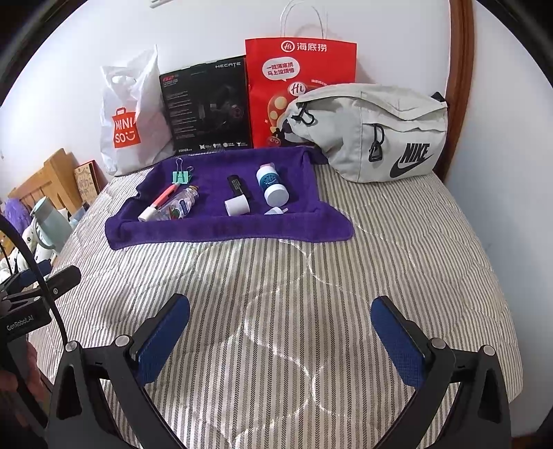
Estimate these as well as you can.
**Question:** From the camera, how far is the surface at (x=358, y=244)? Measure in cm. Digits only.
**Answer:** 28.5

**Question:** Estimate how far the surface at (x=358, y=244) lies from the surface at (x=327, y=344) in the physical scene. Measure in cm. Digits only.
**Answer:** 14.6

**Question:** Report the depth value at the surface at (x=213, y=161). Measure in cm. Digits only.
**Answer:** 41.7

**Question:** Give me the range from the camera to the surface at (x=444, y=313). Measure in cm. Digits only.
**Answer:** 20.1

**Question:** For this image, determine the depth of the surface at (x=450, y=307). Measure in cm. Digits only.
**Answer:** 20.5

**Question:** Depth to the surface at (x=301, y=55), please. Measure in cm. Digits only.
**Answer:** 30.6

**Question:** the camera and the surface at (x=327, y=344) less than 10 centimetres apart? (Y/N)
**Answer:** N

